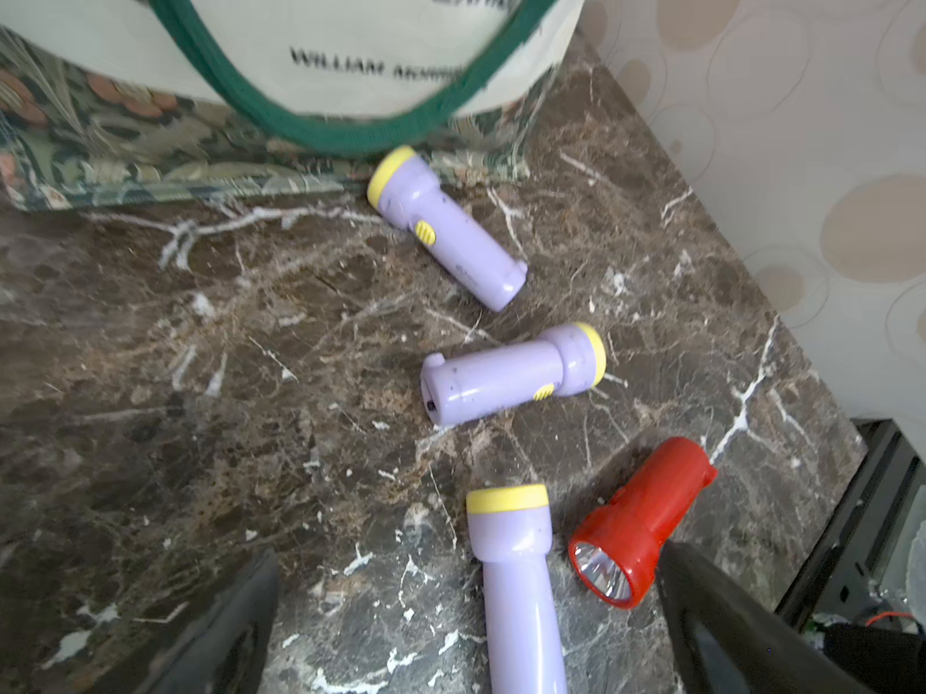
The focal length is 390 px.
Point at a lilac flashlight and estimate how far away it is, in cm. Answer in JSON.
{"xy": [409, 198], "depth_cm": 25.9}
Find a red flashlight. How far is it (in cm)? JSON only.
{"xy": [625, 531], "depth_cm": 22.1}
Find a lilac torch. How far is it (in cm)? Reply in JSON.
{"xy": [478, 384], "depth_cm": 22.5}
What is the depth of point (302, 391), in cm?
22.1
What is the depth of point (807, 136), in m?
0.43
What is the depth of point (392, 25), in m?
0.15
